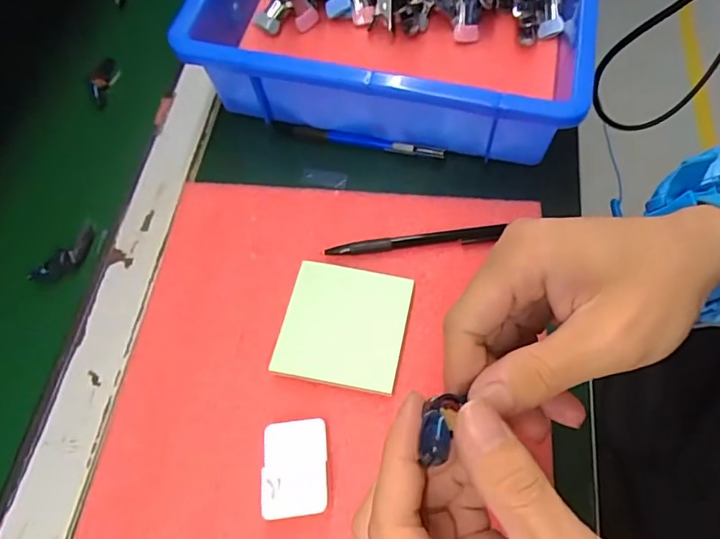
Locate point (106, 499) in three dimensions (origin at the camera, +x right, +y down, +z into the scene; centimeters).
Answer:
(-14.1, 13.0, 31.2)

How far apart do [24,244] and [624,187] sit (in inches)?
37.29

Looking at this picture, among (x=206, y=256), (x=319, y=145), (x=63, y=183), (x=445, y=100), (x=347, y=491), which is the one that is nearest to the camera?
(x=347, y=491)

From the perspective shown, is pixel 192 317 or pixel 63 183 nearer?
pixel 192 317

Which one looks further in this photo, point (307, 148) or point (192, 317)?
point (307, 148)

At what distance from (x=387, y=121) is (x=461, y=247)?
0.364ft

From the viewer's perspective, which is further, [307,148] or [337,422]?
[307,148]

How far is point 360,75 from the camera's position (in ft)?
1.126

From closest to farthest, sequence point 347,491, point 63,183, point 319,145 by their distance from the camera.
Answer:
point 347,491
point 319,145
point 63,183

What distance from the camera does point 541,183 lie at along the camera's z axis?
395 millimetres

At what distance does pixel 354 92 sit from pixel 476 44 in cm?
15.0

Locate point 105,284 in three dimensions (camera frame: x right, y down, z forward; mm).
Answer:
(-174, 10, 379)

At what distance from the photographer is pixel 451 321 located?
8.08 inches

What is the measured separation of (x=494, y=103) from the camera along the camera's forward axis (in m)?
0.330

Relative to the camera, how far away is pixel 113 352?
14.21 inches

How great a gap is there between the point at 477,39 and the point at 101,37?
0.538 metres

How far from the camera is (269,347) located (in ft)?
1.128

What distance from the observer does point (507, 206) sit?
0.372 meters

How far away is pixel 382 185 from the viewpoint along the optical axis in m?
0.415

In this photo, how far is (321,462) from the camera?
0.972 ft

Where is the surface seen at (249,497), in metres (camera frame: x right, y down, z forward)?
(-0.062, 0.131, 0.308)

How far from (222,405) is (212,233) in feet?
0.405

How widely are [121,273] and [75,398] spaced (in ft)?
0.285
